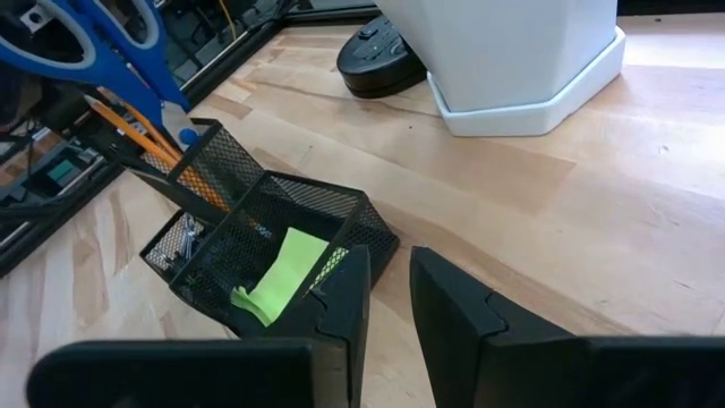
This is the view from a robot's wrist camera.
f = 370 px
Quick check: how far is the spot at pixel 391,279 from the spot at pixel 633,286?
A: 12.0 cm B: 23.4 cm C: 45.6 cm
A
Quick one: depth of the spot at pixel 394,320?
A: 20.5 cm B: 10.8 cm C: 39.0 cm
A
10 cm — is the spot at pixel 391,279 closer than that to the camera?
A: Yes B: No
B
